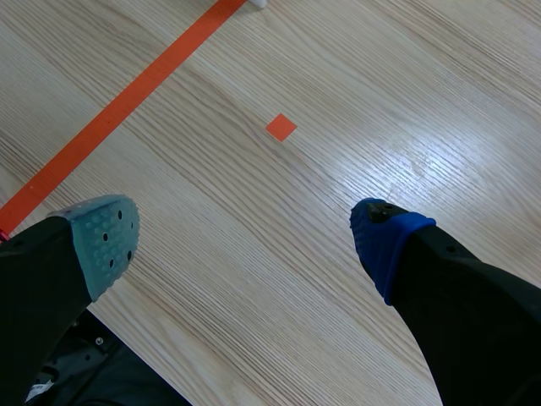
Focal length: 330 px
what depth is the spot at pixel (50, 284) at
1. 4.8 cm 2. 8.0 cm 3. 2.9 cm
2.
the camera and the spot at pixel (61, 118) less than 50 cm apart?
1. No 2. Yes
2.
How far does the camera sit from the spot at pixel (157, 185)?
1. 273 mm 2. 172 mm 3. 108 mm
1.
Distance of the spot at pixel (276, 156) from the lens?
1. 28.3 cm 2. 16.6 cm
1.
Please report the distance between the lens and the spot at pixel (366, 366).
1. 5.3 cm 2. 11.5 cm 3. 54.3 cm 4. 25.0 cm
4.
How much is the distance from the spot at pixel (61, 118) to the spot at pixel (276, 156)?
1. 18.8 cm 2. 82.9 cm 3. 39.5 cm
1.
